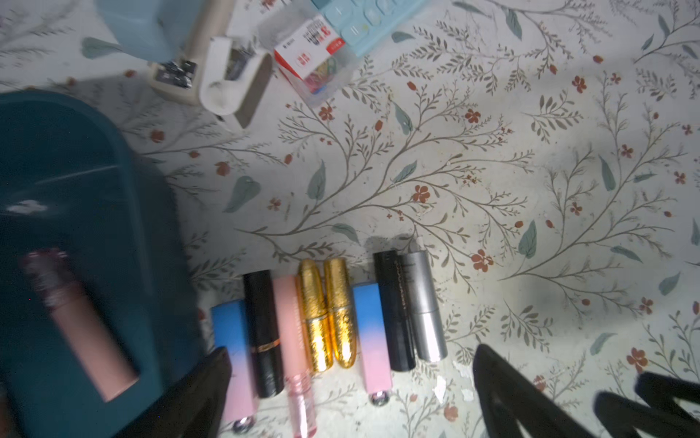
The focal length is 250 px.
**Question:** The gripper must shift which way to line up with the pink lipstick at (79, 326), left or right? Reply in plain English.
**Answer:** Relative to the gripper, the pink lipstick at (79, 326) is on the left.

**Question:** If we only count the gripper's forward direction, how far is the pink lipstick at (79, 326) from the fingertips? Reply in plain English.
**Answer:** Along the gripper's pointing direction, the pink lipstick at (79, 326) lies ahead of the fingertips by 1.9 inches.

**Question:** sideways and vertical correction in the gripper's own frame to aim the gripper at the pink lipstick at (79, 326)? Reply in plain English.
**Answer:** To line the gripper up with the pink lipstick at (79, 326) in its own frame, it should move 6.9 inches to the left and 1.6 inches down.

